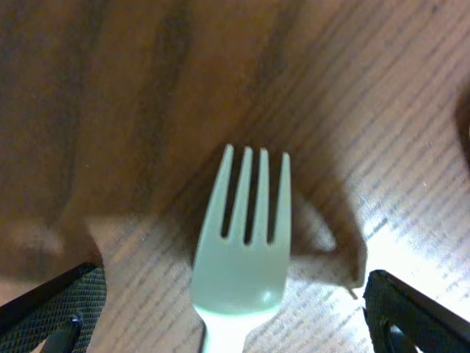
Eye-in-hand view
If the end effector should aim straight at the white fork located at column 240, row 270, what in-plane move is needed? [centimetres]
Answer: 0.2cm to the right / 1.3cm up
